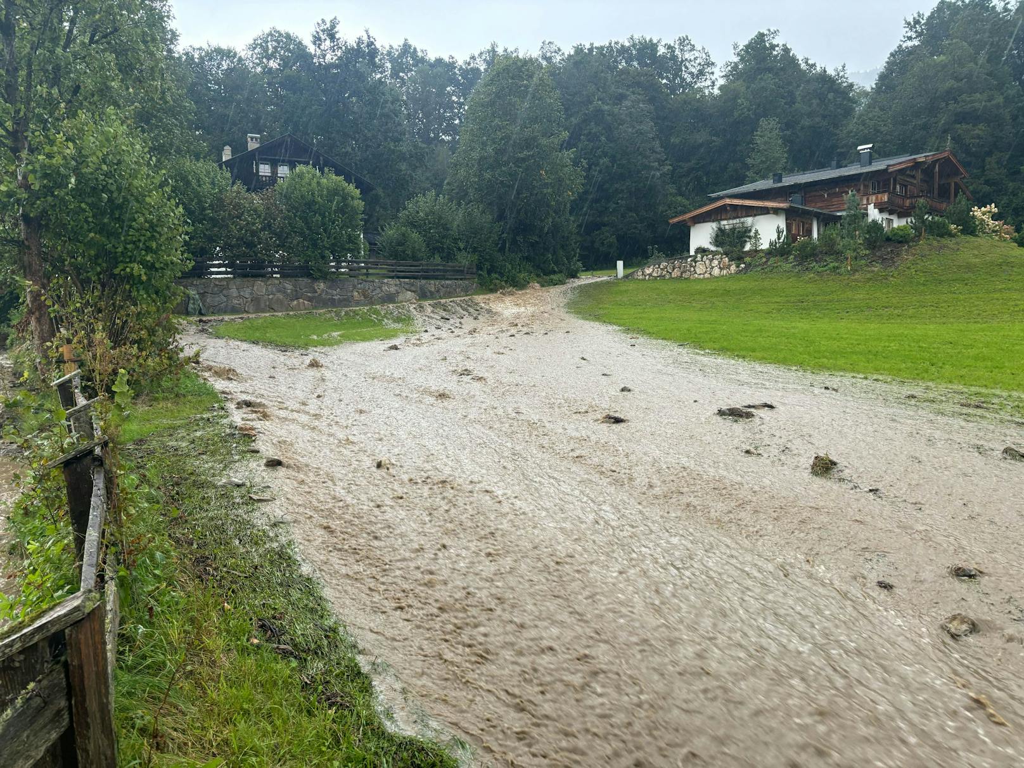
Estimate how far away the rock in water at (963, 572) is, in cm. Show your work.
Opposite edges: (949, 569), (981, 574)
True size ≈ 25.3 cm
Size in the image = sqrt((981 - 949)^2 + (574 - 569)^2) = 32 px
Focal length ≈ 680 px
Distance = focal length * true size / size in the image = 680 * 25.3 / 32 = 537.6 cm
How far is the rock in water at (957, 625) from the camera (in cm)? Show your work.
Opposite edges: (941, 625), (978, 625)
True size ≈ 24.6 cm
Size in the image = 978 - 941 = 37 px
Distance = focal length * true size / size in the image = 680 * 24.6 / 37 = 452.1 cm
